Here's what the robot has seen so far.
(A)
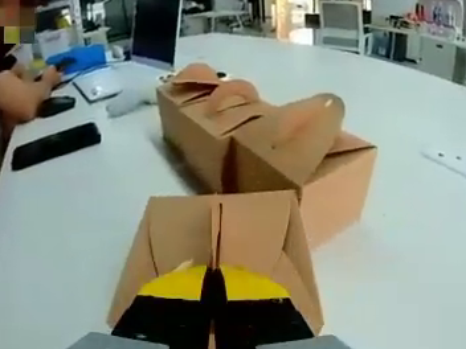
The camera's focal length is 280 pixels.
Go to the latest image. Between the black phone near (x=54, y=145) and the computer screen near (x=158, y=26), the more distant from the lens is the computer screen.
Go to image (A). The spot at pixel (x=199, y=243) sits 138 mm from the camera.
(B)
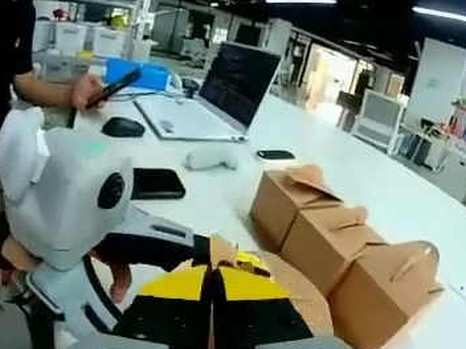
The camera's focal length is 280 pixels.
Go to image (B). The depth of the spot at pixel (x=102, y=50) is 1873 mm.
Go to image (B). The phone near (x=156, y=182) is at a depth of 447 mm.
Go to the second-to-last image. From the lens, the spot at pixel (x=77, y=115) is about 537 mm away.
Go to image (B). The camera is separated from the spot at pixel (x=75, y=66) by 1629 mm.
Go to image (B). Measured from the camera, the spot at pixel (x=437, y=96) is 3992 mm away.
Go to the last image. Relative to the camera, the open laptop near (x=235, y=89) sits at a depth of 826 mm.
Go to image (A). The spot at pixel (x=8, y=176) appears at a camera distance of 340 mm.
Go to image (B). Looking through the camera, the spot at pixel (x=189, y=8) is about 5136 mm away.
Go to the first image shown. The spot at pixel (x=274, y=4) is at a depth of 5023 mm.
